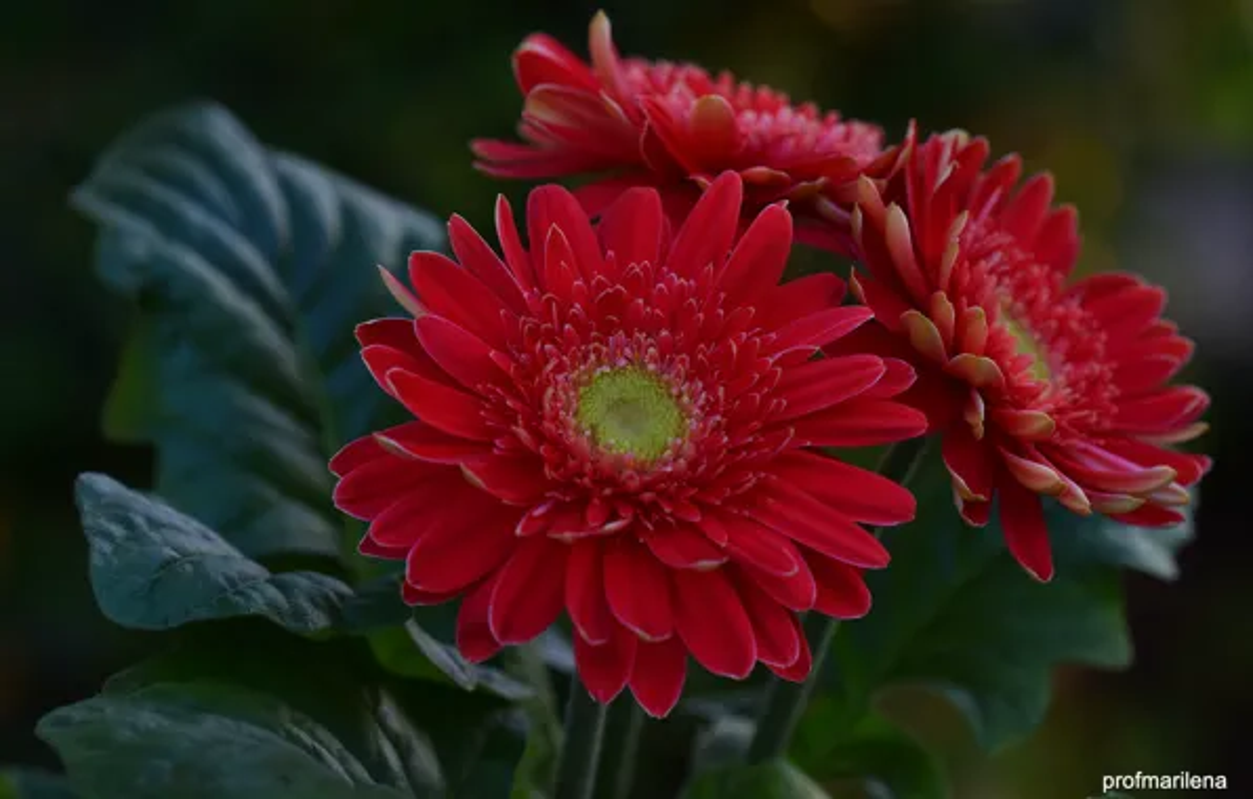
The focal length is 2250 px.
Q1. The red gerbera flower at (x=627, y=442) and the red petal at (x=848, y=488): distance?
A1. Approx. 1.5 in

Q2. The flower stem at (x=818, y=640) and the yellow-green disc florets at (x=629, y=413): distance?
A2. Approx. 2.3 in

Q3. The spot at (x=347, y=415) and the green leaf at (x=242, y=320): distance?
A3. Approx. 1.2 in

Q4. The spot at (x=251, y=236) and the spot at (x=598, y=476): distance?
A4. Approx. 7.3 in

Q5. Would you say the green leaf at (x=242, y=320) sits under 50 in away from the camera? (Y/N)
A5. Y

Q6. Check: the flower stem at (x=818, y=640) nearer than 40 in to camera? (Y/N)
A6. Y

